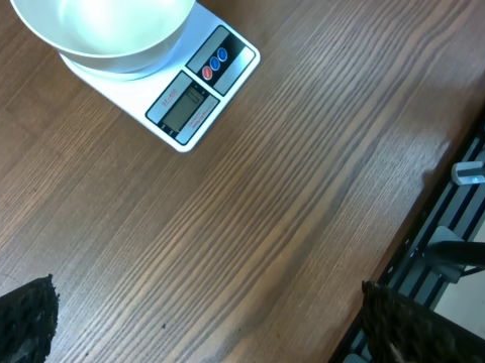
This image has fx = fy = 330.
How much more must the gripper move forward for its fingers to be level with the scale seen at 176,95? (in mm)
Approximately 293mm.

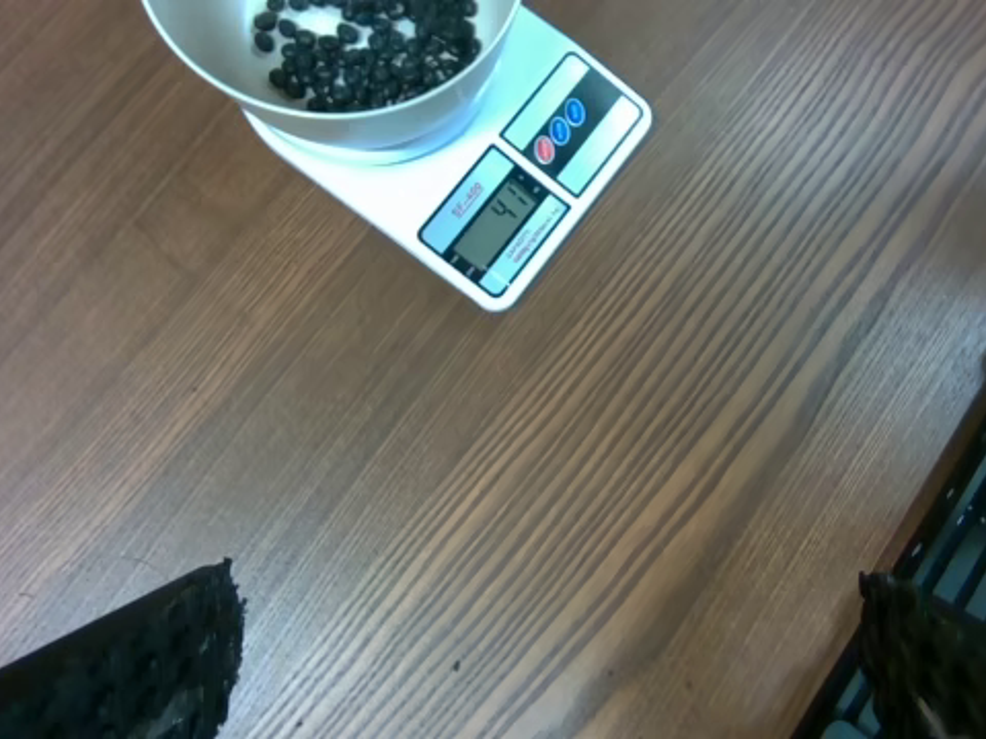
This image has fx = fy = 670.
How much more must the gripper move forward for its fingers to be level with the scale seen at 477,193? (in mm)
Approximately 292mm.

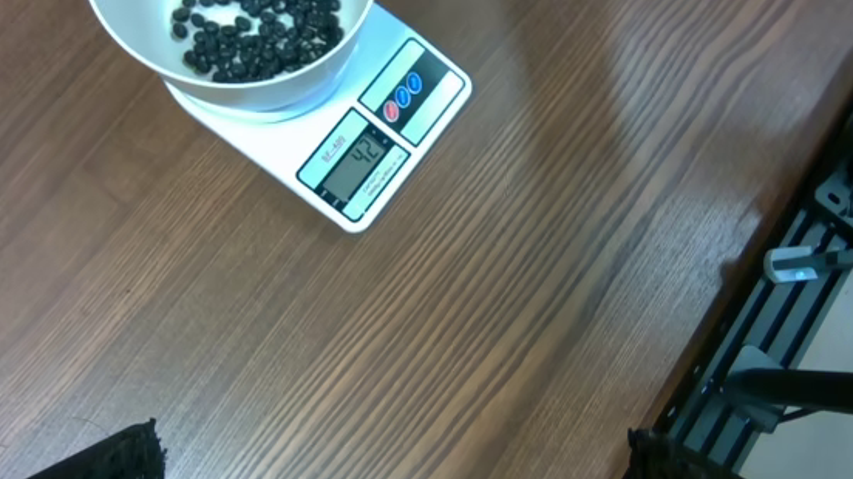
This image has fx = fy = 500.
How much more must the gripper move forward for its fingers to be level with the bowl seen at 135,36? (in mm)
Approximately 255mm.

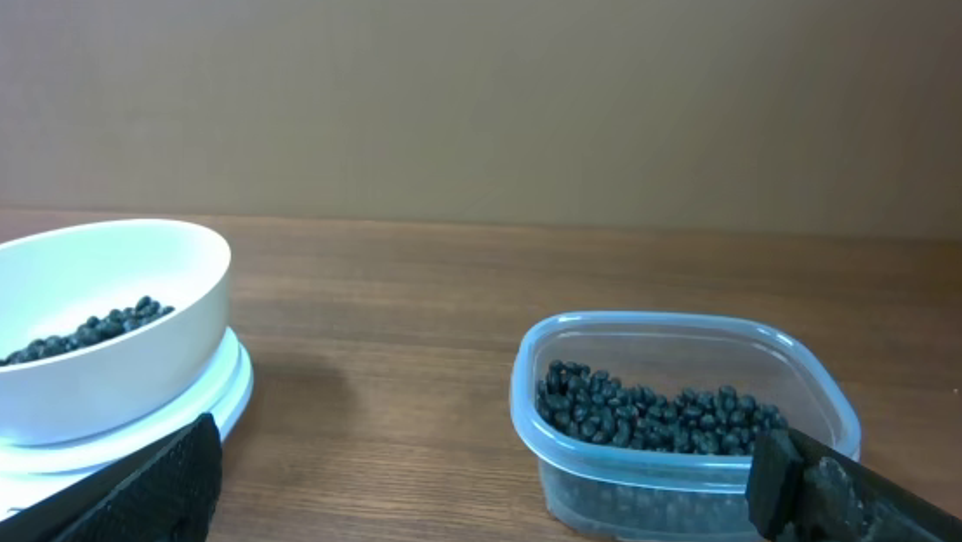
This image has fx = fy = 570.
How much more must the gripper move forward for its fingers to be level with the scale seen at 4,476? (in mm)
Approximately 137mm.

